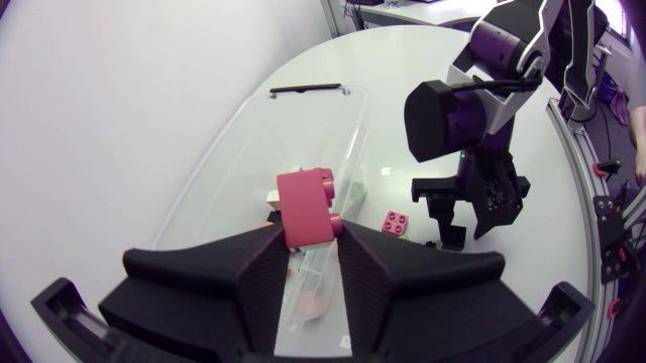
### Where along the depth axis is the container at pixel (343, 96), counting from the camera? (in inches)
~10.9 in.

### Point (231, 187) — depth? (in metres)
~0.306 m.

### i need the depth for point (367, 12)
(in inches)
~43.5 in.

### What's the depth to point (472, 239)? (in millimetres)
~262 mm.

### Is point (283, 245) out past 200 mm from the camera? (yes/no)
No.

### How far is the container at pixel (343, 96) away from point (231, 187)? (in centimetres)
~19.5 cm.

